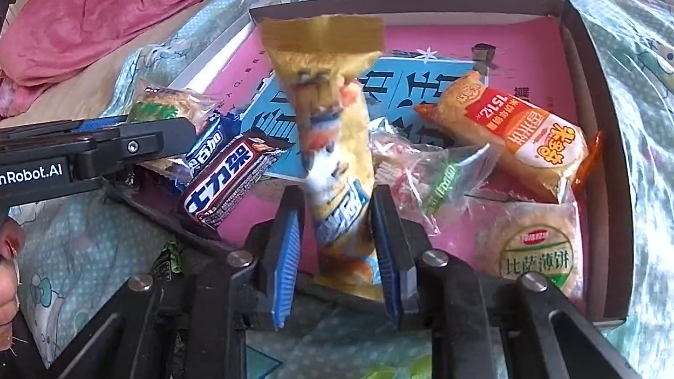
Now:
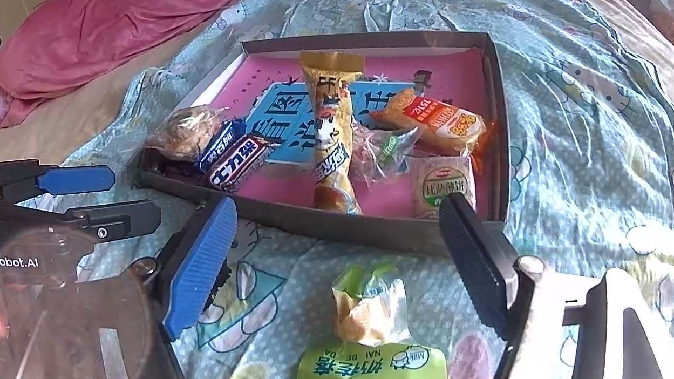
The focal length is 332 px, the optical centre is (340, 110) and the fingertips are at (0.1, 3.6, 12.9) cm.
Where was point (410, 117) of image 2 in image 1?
[476, 123]
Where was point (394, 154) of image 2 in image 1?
[452, 194]
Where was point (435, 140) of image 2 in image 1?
[514, 166]
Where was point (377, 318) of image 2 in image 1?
out of view
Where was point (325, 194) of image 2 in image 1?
[336, 262]
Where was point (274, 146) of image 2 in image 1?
[277, 154]
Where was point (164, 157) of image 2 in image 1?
[140, 166]
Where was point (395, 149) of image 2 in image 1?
[453, 187]
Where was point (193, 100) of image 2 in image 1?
[185, 83]
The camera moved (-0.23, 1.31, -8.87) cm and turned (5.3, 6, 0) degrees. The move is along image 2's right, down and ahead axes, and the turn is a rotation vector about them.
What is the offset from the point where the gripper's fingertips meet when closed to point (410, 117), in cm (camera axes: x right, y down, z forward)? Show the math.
Match in image 1: (476, 123)
Lens distortion: small
Without the rotation = (476, 123) rotated by (-5.3, -6, 0) degrees = (438, 153)
Disparity in y = 153 - 117 = 36 px
Pixels from centre = 153 - 110 = 43 px
Depth = (focal length * move down - pixels from centre * move ahead) / disparity = (332 * 1.31 - 43 * (-8.87)) / 36 = (434.92 - (-381.41)) / 36 = 816.33 / 36 = 22.7 cm
Right of the camera = (x - centre x) * depth / focal length = (410 - 340) * 22.7 / 332 = 4.8 cm
Down from the camera = (y - centre y) * depth / focal length = (117 - 110) * 22.7 / 332 = 0.5 cm
From the fingertips = (right, down, depth) - fingertips = (4.8, 0.5, 22.7) - (0.1, 3.6, 12.9) = (4.7, -3.1, 9.8) cm
Is that point where the fingertips would close? no
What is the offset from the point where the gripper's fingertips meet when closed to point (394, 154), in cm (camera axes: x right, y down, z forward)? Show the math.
Match in image 1: (452, 194)
Lens distortion: small
Without the rotation = (452, 194) rotated by (-5.3, -6, 0) degrees = (417, 225)
Disparity in y = 225 - 154 = 71 px
Pixels from centre = 225 - 110 = 115 px
Depth = (focal length * move down - pixels from centre * move ahead) / disparity = (332 * 1.31 - 115 * (-8.87)) / 71 = (434.92 - (-1020.05)) / 71 = 1454.97 / 71 = 20.5 cm
Right of the camera = (x - centre x) * depth / focal length = (394 - 340) * 20.5 / 332 = 3.3 cm
Down from the camera = (y - centre y) * depth / focal length = (154 - 110) * 20.5 / 332 = 2.7 cm
From the fingertips = (right, down, depth) - fingertips = (3.3, 2.7, 20.5) - (0.1, 3.6, 12.9) = (3.2, -0.9, 7.6) cm
Is that point where the fingertips would close? no
